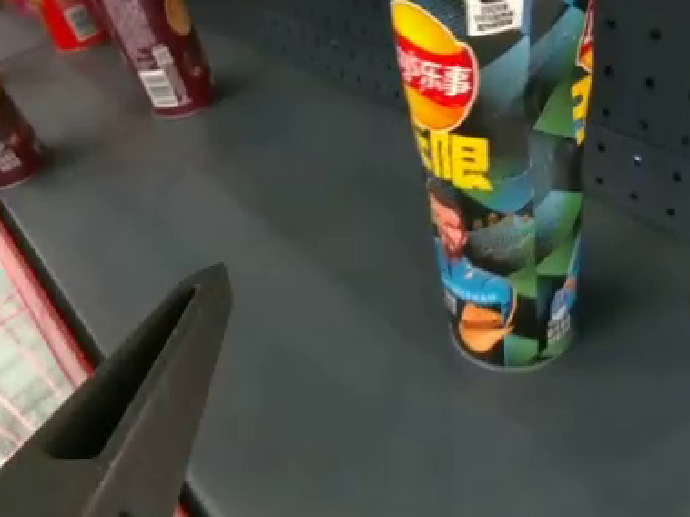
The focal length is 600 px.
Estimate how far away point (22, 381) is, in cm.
162.5
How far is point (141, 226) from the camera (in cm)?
44.7
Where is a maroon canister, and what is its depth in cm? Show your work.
Position in the image: (144, 6)
Opposite edges: (126, 52), (189, 17)
Apparent size = √((189 − 126)² + (52 − 17)²) = 72 px
Real size ≈ 6.1 cm
Distance from the camera = focal length × real size ÷ apparent size = 600 × 6.1 ÷ 72 = 50.8 cm
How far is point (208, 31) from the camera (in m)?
0.70
